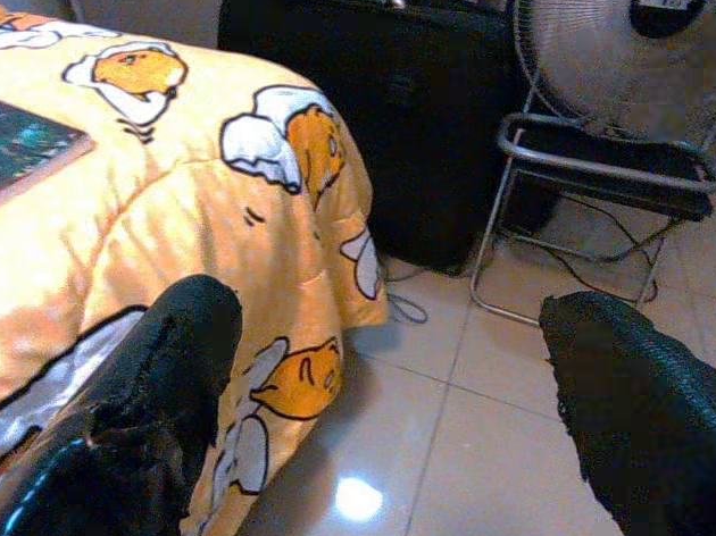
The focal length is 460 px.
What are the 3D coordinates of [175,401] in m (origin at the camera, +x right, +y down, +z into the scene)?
(-0.026, 0.019, 0.067)

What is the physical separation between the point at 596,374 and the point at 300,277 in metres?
0.510

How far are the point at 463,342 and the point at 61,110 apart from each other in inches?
32.94

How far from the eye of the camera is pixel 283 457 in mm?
629

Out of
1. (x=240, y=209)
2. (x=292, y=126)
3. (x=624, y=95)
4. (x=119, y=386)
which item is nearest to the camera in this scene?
(x=119, y=386)

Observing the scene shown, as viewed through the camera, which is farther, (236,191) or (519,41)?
(519,41)

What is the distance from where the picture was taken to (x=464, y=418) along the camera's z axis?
889 millimetres

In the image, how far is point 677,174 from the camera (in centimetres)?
81.2

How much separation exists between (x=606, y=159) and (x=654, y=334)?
0.891 m

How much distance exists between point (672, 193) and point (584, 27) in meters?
0.313

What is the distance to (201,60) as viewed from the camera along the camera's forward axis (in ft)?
1.984

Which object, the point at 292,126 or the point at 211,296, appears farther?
the point at 292,126

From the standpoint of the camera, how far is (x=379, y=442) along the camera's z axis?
852 millimetres

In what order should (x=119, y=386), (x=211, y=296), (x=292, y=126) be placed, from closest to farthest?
(x=119, y=386)
(x=211, y=296)
(x=292, y=126)

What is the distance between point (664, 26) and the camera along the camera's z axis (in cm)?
67.4

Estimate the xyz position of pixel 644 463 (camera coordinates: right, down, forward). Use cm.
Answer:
(4.2, 2.9, 6.9)

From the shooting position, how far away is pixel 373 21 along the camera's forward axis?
2.901ft

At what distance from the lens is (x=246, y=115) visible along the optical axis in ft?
1.746

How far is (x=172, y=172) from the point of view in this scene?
1.457ft

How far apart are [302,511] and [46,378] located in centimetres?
56.5

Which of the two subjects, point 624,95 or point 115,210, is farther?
point 624,95

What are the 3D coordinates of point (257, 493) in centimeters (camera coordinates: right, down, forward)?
(-13.3, 29.6, 60.8)

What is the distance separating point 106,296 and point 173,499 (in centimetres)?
33.7
